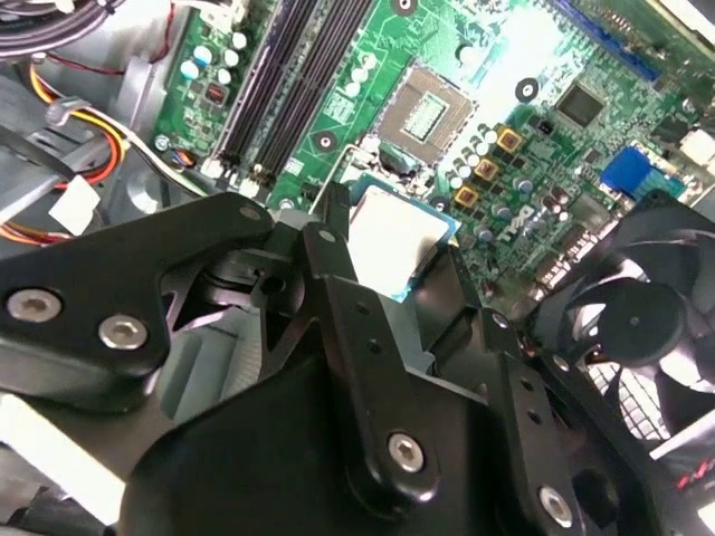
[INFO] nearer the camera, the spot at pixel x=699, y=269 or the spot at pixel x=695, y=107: the spot at pixel x=699, y=269
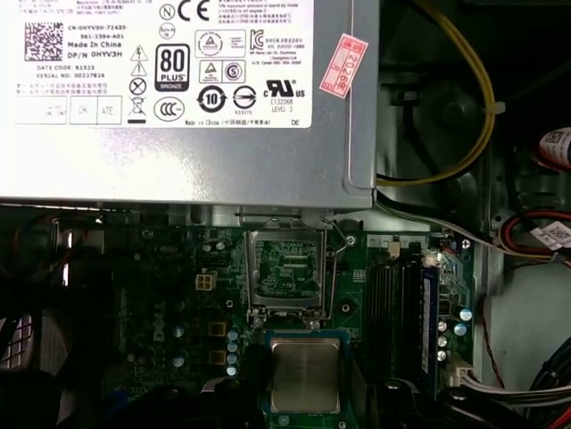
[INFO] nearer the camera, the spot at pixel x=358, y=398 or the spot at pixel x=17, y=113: the spot at pixel x=17, y=113
